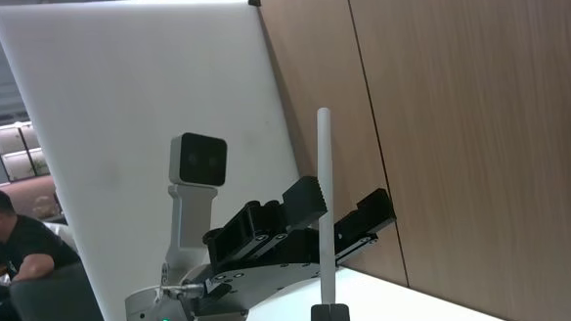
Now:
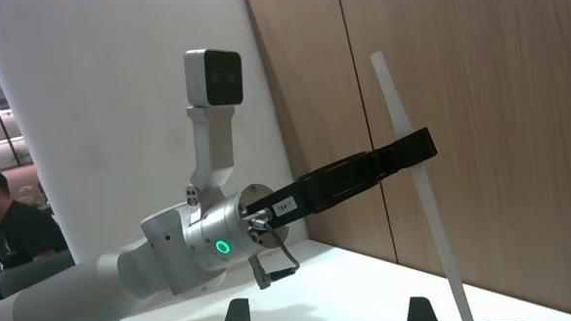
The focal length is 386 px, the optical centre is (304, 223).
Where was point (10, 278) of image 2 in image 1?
[21, 291]
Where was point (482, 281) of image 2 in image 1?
[494, 309]
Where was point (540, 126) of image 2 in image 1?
[554, 158]
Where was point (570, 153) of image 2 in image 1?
out of view
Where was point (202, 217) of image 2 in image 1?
moved
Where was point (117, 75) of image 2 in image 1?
[136, 96]
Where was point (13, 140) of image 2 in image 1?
[31, 151]
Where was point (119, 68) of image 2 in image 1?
[138, 90]
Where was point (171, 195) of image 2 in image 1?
hidden
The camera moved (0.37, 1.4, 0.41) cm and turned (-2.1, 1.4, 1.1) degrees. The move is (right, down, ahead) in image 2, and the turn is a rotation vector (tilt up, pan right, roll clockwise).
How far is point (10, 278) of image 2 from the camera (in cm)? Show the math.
In image 1: (21, 291)
Lens distortion: small
Corrected for the turn = (21, 291) rotated by (2.1, -1.4, -1.1) degrees = (9, 283)
Disparity in y = 283 - 278 = 5 px, too small to triangulate
Estimated depth ≈ 164.2 cm
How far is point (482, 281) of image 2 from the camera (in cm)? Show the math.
In image 1: (494, 309)
Lens distortion: small
Corrected for the turn = (494, 309) rotated by (2.1, -1.4, -1.1) degrees = (483, 290)
Disparity in y = 290 - 281 = 9 px, too small to triangulate
Estimated depth ≈ 57.0 cm
